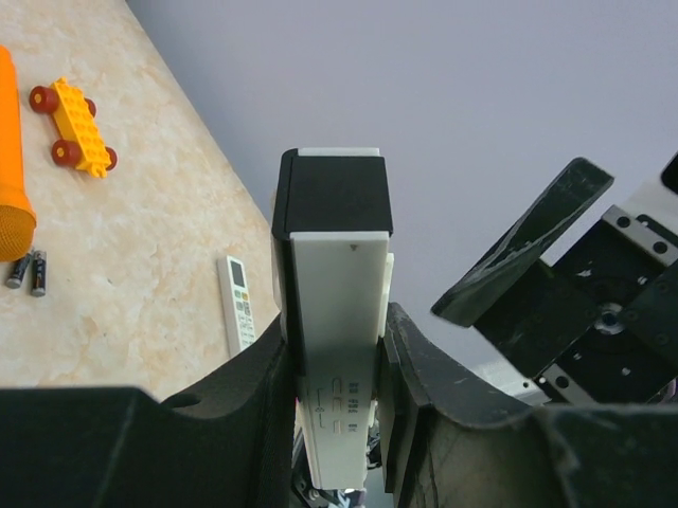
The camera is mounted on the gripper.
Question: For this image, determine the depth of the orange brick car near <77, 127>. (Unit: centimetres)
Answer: It's roughly 48.4 centimetres from the lens.

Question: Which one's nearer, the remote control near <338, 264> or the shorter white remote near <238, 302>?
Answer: The remote control is the nearer one.

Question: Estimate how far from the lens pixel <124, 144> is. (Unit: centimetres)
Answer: Somewhere near 58.2 centimetres.

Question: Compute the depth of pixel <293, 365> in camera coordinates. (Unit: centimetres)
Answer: Approximately 9.3 centimetres.

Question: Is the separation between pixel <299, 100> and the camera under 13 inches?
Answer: no

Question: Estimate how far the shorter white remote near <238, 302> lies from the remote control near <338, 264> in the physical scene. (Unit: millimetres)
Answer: Roughly 539 millimetres in a straight line.

